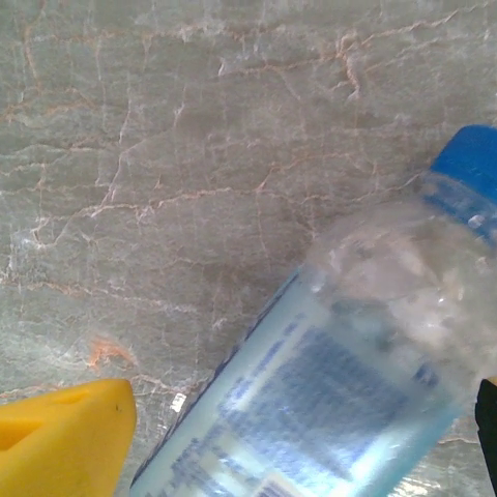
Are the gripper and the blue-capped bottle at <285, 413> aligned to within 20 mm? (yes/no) yes
